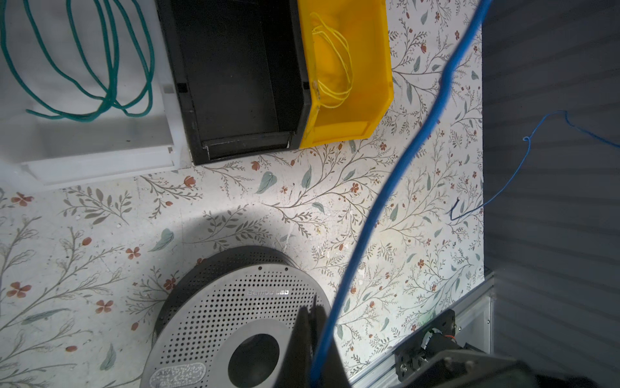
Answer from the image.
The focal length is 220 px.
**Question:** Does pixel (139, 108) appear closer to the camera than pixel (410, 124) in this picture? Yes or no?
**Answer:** Yes.

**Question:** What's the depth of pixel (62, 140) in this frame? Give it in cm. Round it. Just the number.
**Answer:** 19

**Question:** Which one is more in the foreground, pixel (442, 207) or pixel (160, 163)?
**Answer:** pixel (160, 163)

